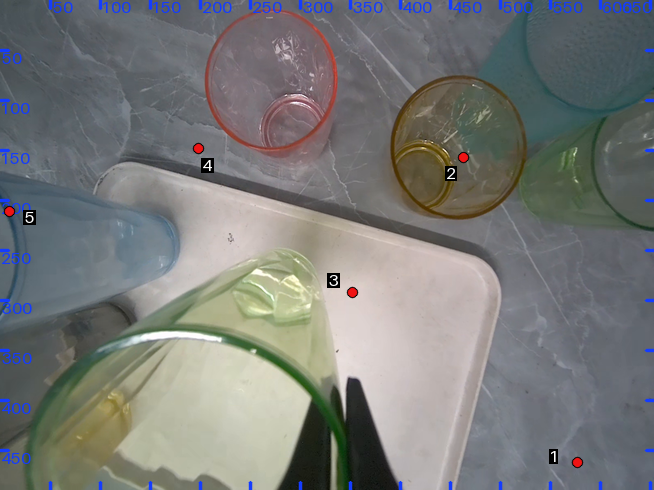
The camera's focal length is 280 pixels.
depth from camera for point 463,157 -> about 0.233 metres
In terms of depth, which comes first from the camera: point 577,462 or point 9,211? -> point 9,211
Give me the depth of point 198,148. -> about 0.267 metres
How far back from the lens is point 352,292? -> about 0.260 metres
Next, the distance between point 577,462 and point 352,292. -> about 0.257 metres
